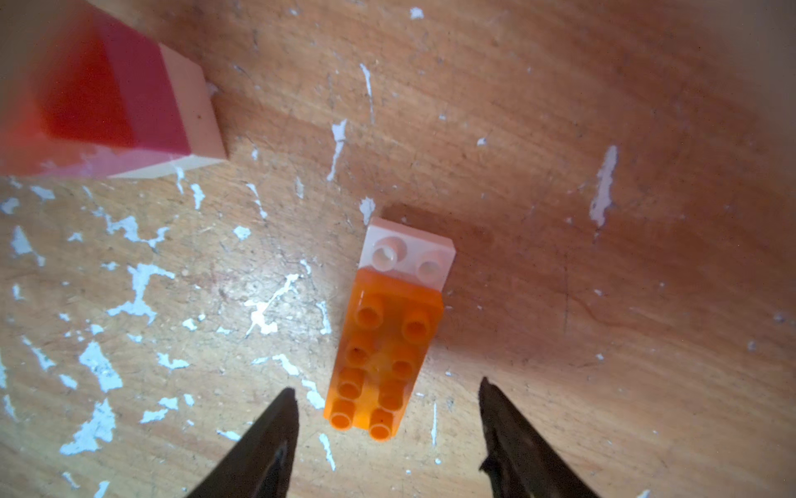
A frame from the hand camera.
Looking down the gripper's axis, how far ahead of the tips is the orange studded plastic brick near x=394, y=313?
1.0 cm
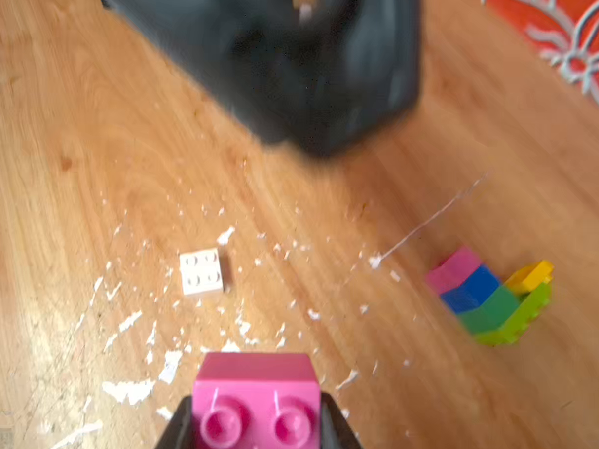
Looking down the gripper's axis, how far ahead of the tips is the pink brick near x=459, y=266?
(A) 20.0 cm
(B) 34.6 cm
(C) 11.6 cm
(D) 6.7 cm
A
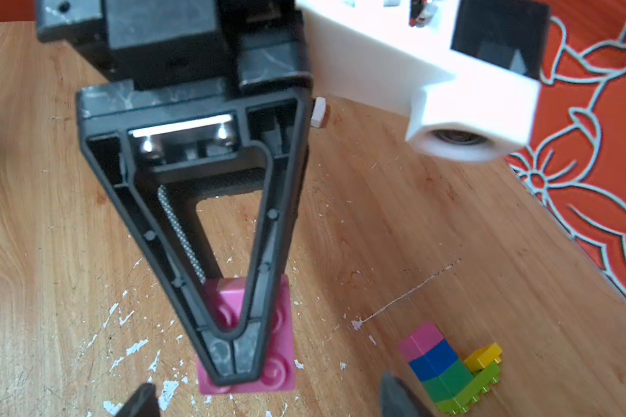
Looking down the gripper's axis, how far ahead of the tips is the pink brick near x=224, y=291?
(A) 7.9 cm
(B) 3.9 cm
B
